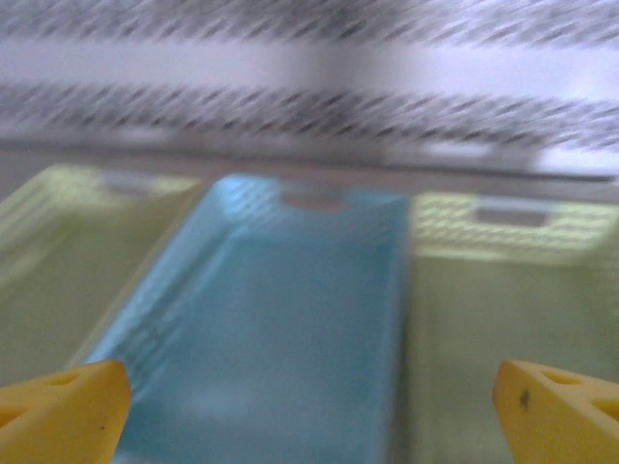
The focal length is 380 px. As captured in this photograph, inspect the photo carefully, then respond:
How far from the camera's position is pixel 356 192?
0.393 m

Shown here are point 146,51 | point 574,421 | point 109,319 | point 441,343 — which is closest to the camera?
point 574,421

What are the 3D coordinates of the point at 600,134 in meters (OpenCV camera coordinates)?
(0.392, -0.137, 0.508)

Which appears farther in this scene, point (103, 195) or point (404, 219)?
point (103, 195)

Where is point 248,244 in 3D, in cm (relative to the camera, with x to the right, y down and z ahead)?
(-7.4, 0.9, 45.8)

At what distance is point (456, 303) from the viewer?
38.6 centimetres

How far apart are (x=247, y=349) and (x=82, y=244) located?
26.9 cm

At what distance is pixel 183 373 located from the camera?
0.341 metres

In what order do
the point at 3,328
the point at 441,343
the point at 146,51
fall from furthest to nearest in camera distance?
the point at 146,51, the point at 3,328, the point at 441,343

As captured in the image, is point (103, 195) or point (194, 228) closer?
point (194, 228)

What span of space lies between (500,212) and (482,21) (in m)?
0.232

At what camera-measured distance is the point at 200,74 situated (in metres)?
0.535

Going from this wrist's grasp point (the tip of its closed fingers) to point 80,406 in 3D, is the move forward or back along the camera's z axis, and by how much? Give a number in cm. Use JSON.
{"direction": "back", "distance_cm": 1.9}

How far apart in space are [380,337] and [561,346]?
16.6 cm

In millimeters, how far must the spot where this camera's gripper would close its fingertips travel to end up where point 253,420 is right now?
250

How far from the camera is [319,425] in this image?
305mm

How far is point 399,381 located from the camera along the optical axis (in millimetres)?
333

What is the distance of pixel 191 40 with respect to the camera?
0.504 metres

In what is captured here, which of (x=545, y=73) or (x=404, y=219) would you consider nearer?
(x=404, y=219)

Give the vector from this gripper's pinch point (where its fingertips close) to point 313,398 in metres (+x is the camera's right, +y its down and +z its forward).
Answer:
(0.003, 0.102, 0.228)

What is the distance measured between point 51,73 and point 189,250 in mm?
415

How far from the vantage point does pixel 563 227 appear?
15.23 inches

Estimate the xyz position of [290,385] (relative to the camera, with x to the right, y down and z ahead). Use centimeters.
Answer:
(-1.7, 13.0, 33.1)

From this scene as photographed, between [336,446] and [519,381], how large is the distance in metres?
0.248

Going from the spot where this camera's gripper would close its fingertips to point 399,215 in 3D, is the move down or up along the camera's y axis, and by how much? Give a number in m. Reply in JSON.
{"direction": "up", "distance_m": 0.056}

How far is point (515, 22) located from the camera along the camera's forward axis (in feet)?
1.430

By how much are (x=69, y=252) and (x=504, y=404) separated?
50.3 centimetres
